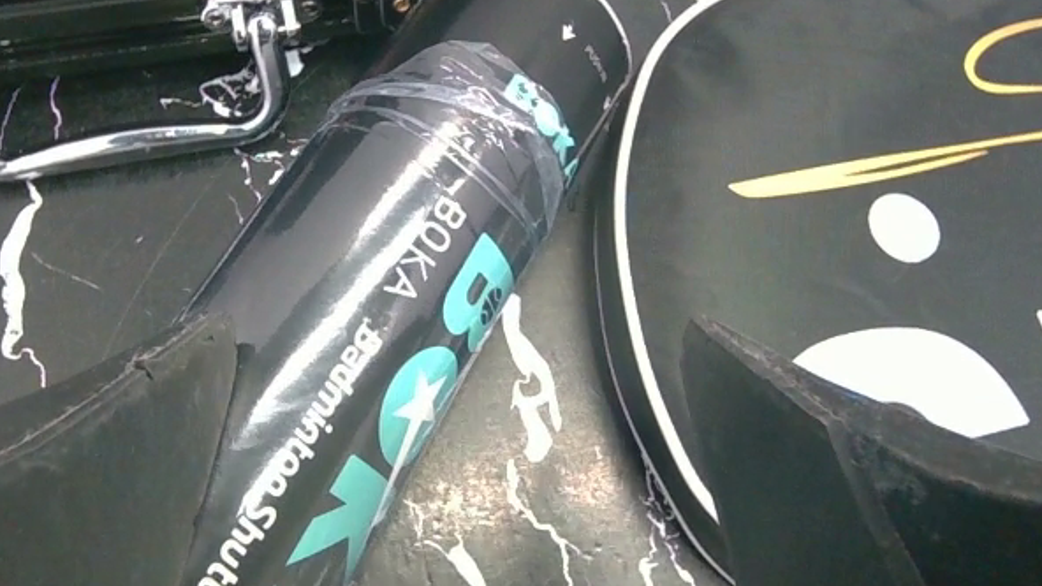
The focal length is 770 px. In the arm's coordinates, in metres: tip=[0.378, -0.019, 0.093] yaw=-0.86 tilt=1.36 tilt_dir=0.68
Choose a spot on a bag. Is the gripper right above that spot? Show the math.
Bag: pixel (914, 220)
Where the gripper would land: (447, 368)
Offset right in the picture ≈ 0.135 m
Offset up in the picture ≈ 0.053 m
Picture right, in the arm's axes = (cos(yaw), sin(yaw)) = (cos(-0.86), sin(-0.86)) = (0.652, -0.758)
Picture up, in the arm's axes = (-sin(yaw), cos(yaw)) = (0.758, 0.652)
Move = offset right * picture right + offset up * picture up = 0.135 * (0.652, -0.758) + 0.053 * (0.758, 0.652) = (0.128, -0.068) m
Target = tip + move = (0.378, -0.019) + (0.128, -0.068) = (0.506, -0.087) m
Length of the move = sqrt(0.128^2 + (-0.068)^2) = 0.145 m
Lined up (within 0.02 m)? 0.145 >= 0.02, so no
